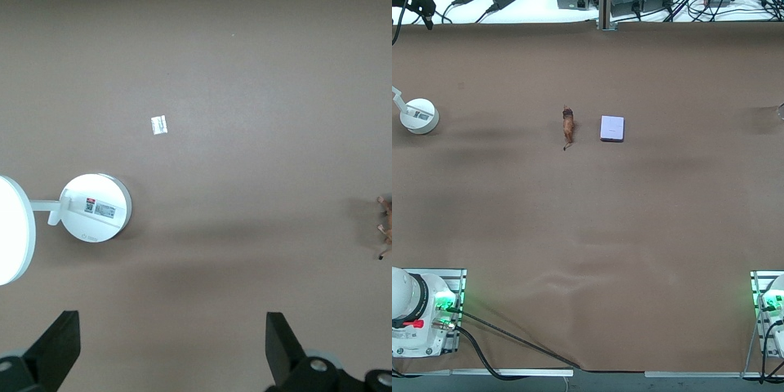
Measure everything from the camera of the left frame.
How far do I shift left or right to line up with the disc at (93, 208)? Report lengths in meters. Close to 0.160 m left.
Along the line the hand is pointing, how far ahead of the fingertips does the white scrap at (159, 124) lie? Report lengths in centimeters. 39.7 cm from the fingertips.
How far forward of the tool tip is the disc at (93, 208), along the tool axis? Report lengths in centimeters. About 37.5 cm.
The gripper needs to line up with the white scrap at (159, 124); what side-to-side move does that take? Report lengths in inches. Should be 1.9 in left.
